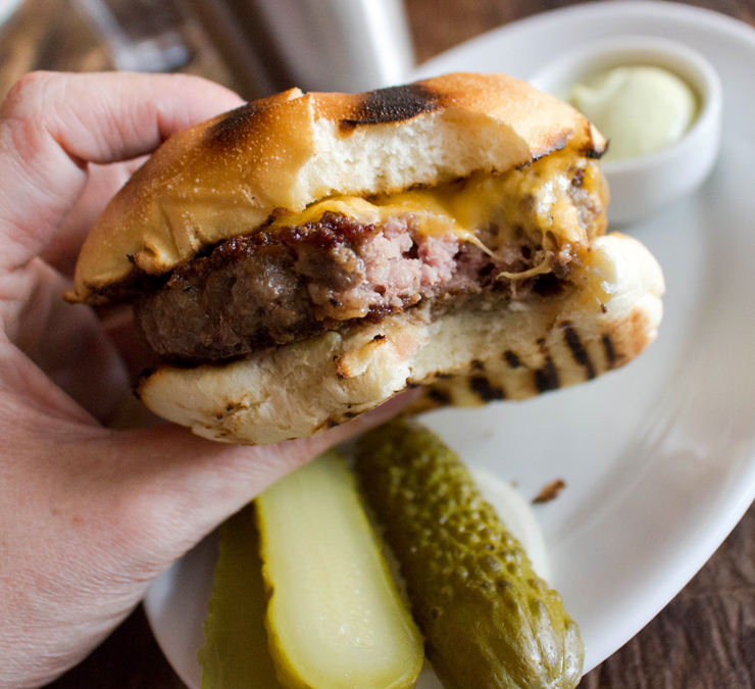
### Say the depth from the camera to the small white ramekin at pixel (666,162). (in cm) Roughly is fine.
The small white ramekin at pixel (666,162) sits about 24 centimeters away.

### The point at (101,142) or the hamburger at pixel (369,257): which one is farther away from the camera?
That would be the point at (101,142).

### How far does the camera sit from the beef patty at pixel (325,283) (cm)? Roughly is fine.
About 17 centimeters from the camera.

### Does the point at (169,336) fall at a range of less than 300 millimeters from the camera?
yes

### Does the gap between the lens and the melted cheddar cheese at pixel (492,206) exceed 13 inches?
no

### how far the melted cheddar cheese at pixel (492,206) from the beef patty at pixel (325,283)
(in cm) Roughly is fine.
I get 4 centimeters.

